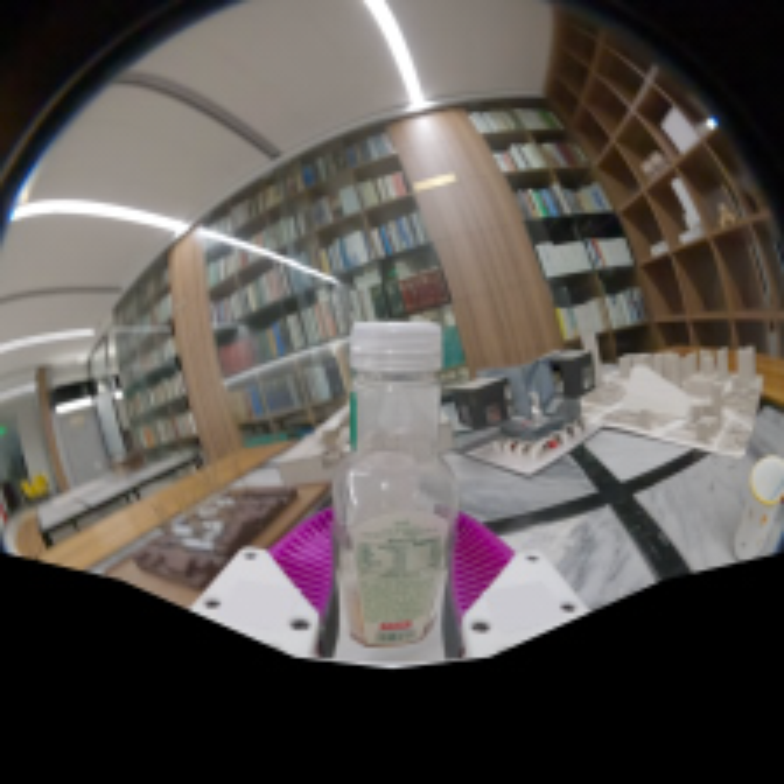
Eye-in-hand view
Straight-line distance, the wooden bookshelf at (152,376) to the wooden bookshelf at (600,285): 500.1 cm.
